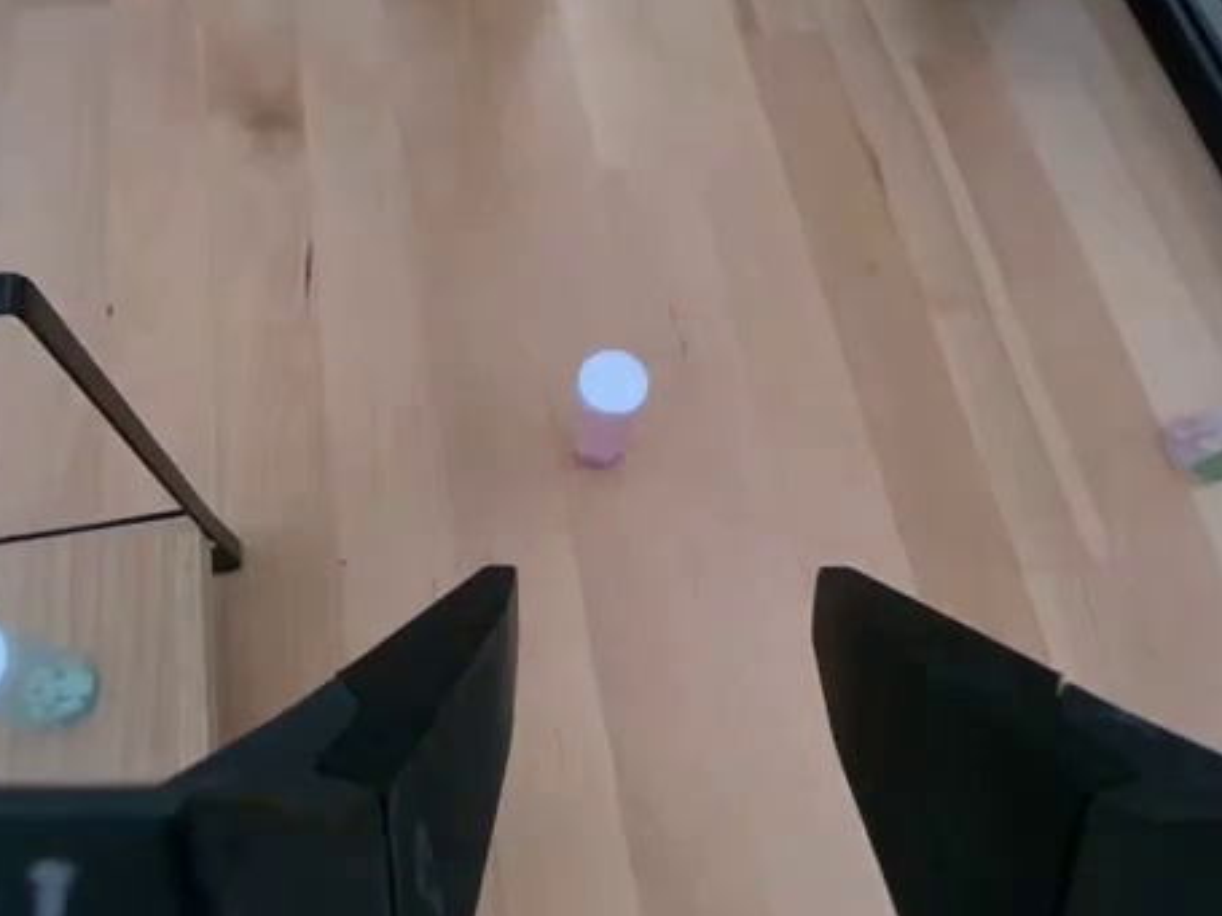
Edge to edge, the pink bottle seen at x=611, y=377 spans 2.5 cm.
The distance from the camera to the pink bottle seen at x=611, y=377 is 32.6 cm.
